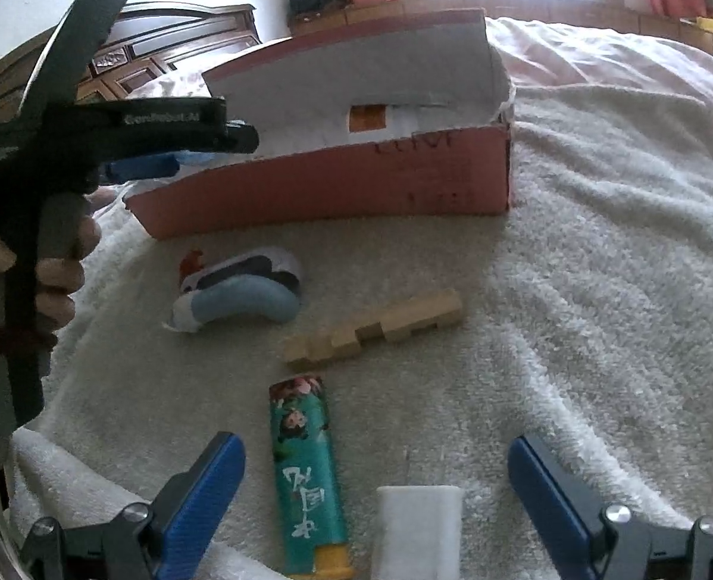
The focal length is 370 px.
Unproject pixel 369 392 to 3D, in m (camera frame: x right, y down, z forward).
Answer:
(0.005, 0.039, 0.137)

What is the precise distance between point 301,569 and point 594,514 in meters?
0.089

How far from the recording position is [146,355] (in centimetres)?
19.1

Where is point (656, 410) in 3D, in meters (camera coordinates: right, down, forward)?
(0.111, 0.041, 0.096)

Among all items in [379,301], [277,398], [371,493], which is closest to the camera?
[371,493]

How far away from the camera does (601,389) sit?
109 millimetres

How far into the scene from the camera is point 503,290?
15.0cm

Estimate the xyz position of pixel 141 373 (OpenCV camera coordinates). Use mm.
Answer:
(-126, 44, 182)

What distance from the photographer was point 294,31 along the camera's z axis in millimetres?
2014

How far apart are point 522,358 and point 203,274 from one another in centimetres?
16.6

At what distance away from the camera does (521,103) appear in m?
0.266

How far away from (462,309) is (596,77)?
0.341 m

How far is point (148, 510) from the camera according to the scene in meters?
0.064

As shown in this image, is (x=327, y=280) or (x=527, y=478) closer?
(x=527, y=478)

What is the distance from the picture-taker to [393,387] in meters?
0.136

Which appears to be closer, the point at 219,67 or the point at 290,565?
the point at 290,565

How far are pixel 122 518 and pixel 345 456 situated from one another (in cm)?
8.2

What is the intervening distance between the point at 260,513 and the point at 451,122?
0.280 metres

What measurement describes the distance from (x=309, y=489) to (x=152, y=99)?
169mm

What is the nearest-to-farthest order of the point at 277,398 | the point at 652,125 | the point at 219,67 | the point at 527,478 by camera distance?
the point at 527,478
the point at 277,398
the point at 652,125
the point at 219,67

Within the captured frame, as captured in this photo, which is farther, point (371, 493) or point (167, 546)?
point (371, 493)

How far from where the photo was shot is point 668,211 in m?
0.144

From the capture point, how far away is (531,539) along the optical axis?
8.5cm
